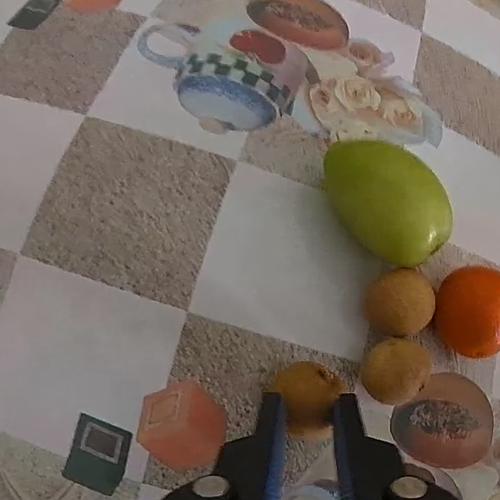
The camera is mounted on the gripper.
Prompt: length the nearby green mango please
Measure in centimetres. Use a full sentence.
Response: The span of the nearby green mango along its longest direction is 5.3 centimeters.

Prompt: i need the depth for the nearby green mango
Measure in centimetres. Use a full sentence.
Response: The z-distance from the camera to the nearby green mango is 13.8 centimeters.

Prompt: Could you estimate how far the small brown fruit is from the camera? Measure in centimetres. Use a full sentence.
Response: By my estimate, the small brown fruit is 13.0 centimeters from the camera.

